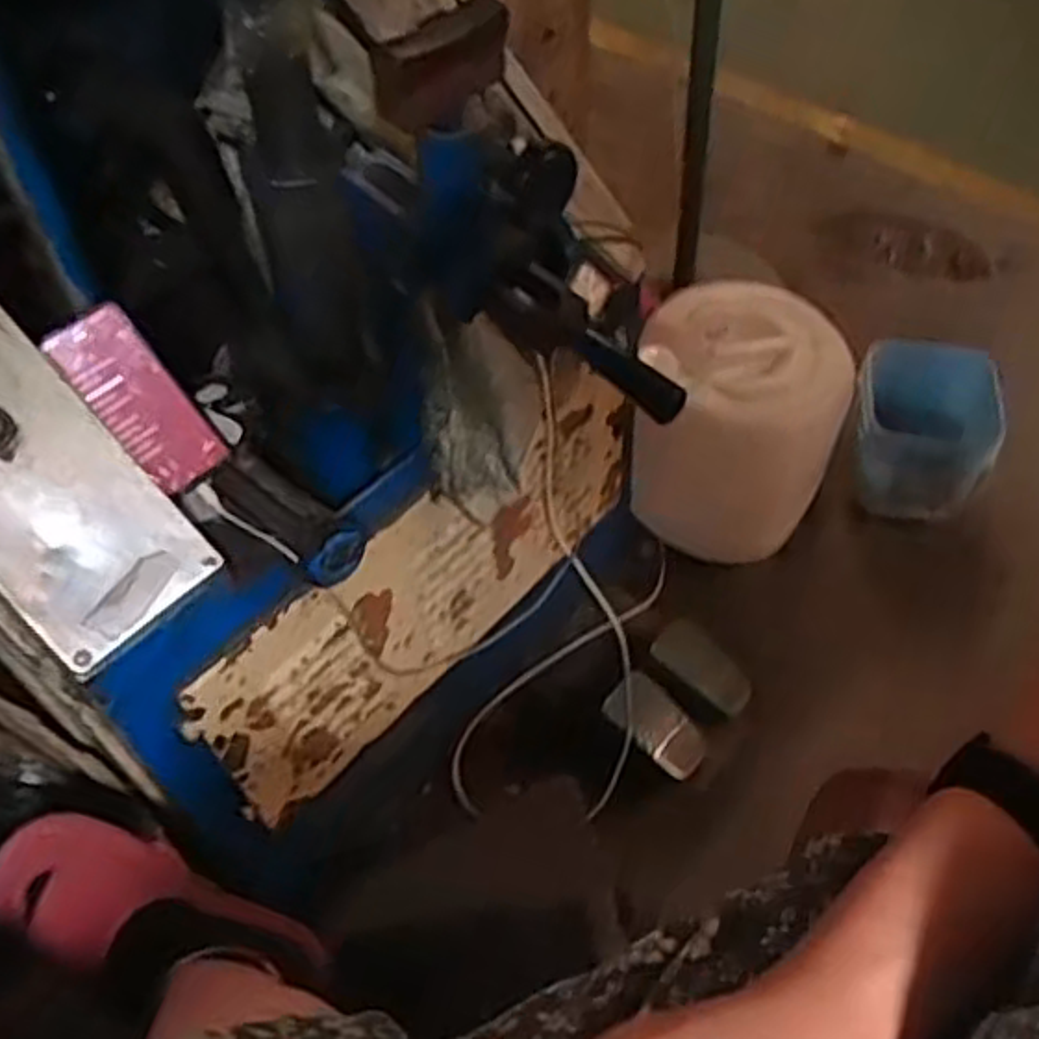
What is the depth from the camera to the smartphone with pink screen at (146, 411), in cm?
83.2
